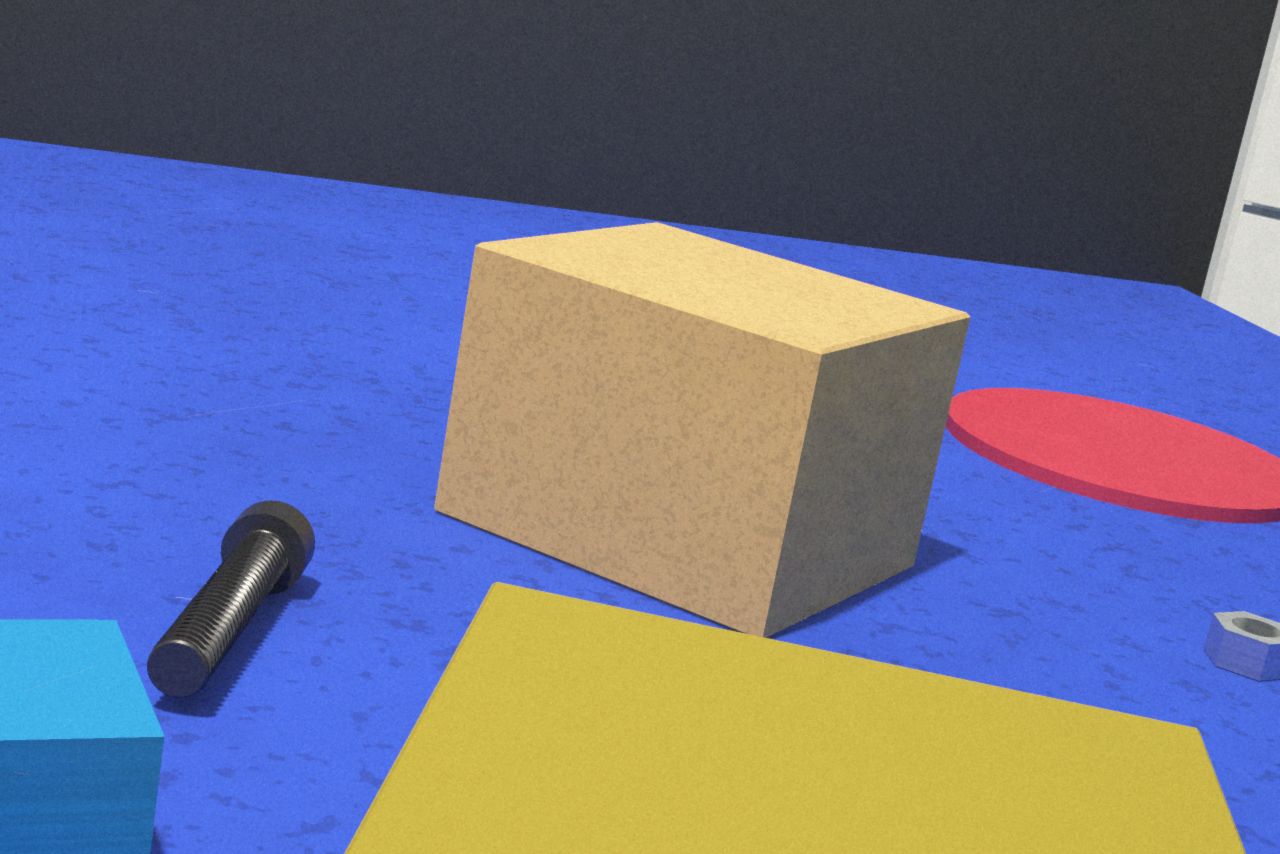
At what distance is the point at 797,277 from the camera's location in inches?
17.02

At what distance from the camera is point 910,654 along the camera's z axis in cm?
39.5

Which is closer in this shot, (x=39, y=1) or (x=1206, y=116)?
(x=39, y=1)

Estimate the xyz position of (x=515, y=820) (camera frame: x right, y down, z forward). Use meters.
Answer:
(-0.014, 0.046, 0.234)

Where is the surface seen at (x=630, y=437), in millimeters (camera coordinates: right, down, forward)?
(-2, 2, 395)

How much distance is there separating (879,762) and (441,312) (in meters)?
0.347

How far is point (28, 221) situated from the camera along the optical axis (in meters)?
0.611

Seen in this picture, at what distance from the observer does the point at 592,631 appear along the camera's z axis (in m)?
0.294

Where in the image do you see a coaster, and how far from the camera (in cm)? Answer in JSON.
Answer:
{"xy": [1120, 454], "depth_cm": 55.8}

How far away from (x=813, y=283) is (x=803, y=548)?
0.067 m

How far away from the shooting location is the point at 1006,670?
1.298ft

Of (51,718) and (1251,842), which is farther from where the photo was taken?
(1251,842)

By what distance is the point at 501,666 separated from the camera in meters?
0.276

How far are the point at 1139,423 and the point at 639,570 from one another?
9.82 inches

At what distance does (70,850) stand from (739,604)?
0.176 meters

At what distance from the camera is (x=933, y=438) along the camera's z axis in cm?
43.1

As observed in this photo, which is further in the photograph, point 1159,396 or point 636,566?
point 1159,396

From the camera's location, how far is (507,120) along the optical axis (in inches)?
30.40

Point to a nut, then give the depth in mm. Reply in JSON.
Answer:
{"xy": [1245, 645], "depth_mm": 415}
